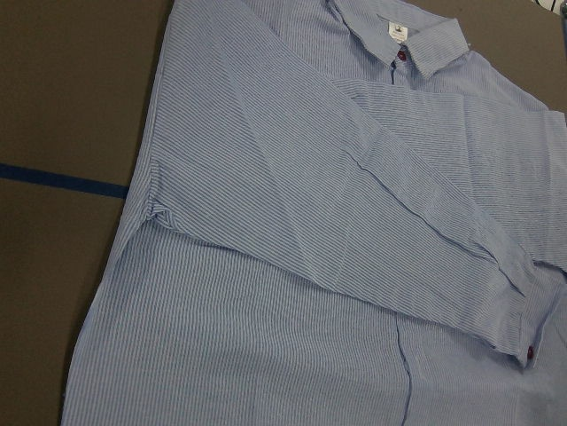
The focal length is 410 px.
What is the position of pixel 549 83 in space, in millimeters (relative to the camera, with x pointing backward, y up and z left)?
(-574, 184, -372)

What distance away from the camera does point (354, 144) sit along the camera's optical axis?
0.402m

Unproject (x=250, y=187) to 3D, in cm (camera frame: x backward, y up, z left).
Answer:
(-34.4, 2.3, 2.8)

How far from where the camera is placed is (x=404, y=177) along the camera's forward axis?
41.4cm

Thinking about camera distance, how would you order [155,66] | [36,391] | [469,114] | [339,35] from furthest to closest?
[469,114] → [339,35] → [155,66] → [36,391]

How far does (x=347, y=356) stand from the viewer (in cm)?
34.2

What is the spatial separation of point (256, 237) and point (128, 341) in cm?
12.1

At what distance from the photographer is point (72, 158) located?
0.980ft

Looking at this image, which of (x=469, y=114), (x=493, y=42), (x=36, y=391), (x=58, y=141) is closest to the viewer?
(x=36, y=391)

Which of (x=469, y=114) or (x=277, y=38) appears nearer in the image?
(x=277, y=38)

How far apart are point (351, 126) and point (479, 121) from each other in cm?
18.5

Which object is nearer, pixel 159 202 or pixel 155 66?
pixel 159 202

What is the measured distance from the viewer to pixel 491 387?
1.293 feet

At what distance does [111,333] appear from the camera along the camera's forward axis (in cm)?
27.8

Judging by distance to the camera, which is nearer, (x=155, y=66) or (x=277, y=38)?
(x=155, y=66)

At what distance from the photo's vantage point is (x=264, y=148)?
14.19 inches

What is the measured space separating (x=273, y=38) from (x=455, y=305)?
12.36 inches

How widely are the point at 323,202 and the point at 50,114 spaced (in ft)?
0.740

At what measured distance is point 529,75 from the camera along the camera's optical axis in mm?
559

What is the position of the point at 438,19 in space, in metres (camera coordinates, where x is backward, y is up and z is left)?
(-0.505, 0.240, -0.189)

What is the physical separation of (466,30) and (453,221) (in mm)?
268

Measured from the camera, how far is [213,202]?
0.329 metres

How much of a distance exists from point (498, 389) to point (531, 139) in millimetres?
309
